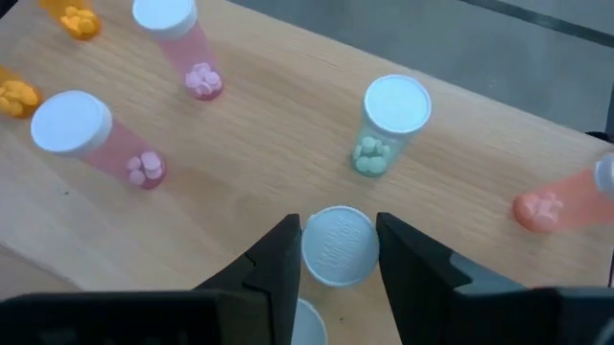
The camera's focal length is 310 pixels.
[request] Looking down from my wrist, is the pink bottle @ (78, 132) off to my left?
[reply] yes
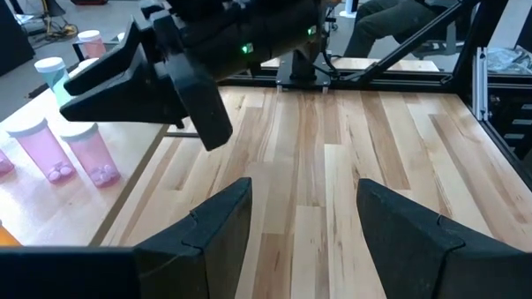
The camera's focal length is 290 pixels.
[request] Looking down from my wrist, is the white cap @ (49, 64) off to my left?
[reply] yes
